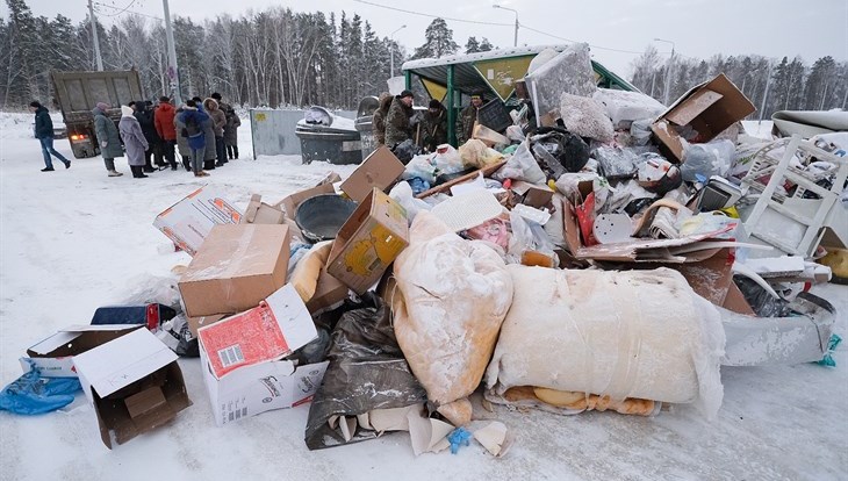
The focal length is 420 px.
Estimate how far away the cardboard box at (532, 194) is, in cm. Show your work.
Edge pixels: (510, 190), (552, 197)
Physical span ~ 36.6 cm
Span in the image = sqrt((552 - 510)**2 + (197 - 190)**2) = 43 px
Depth = focal length * physical span / span in the image = 420 * 36.6 / 43 = 357.5 cm
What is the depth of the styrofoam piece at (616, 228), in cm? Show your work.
Edge pixels: (593, 228), (635, 228)
Physical span ~ 32.7 cm
Span in the image = 635 - 593 = 42 px
Depth = focal length * physical span / span in the image = 420 * 32.7 / 42 = 327.0 cm
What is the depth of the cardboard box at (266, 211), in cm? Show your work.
Edge pixels: (242, 215), (285, 217)
Physical span ~ 32.9 cm
Span in the image = sqrt((285 - 242)**2 + (217 - 215)**2) = 43 px
Depth = focal length * physical span / span in the image = 420 * 32.9 / 43 = 321.3 cm
